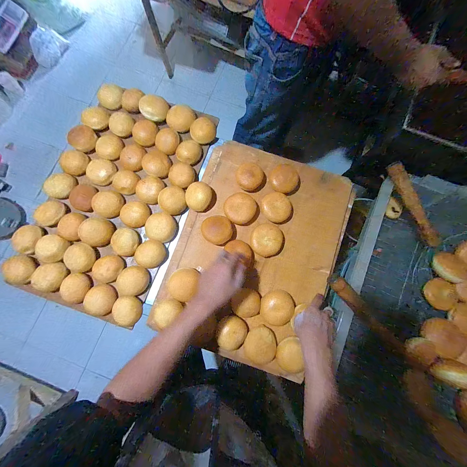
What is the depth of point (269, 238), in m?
0.578
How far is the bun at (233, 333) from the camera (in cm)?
54.5
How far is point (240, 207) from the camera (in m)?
0.582
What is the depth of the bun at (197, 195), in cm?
61.6
